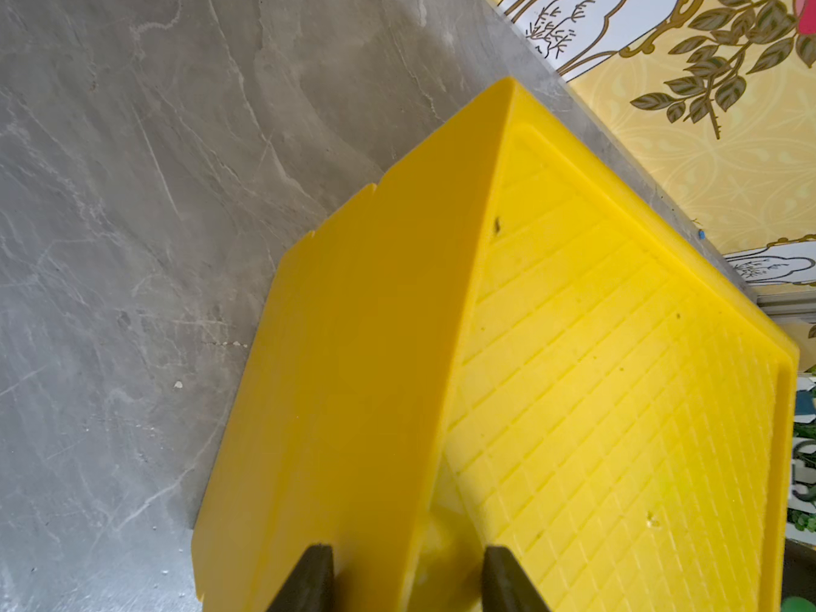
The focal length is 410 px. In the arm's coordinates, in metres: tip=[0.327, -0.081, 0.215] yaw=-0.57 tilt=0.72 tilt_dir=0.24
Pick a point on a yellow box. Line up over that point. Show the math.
Yellow box: pixel (513, 377)
Spot straight below the gripper: (400, 570)
Gap right in the picture ≈ 0.029 m
Gap up in the picture ≈ 0.041 m
Picture right, in the arm's axes = (cos(yaw), sin(yaw)) = (cos(-0.57), sin(-0.57)) = (0.842, -0.540)
Picture up, in the arm's axes = (-sin(yaw), cos(yaw)) = (0.540, 0.842)
Move = gap right · picture right + gap up · picture up = 0.029 · (0.842, -0.540) + 0.041 · (0.540, 0.842) = (0.047, 0.019) m
New position = tip + move = (0.327, -0.081) + (0.047, 0.019) = (0.374, -0.062) m
Distance to move = √(0.047² + 0.019²) = 0.051 m
Lined up before the move (within 0.02 m)? 0.051 ≥ 0.02, so no
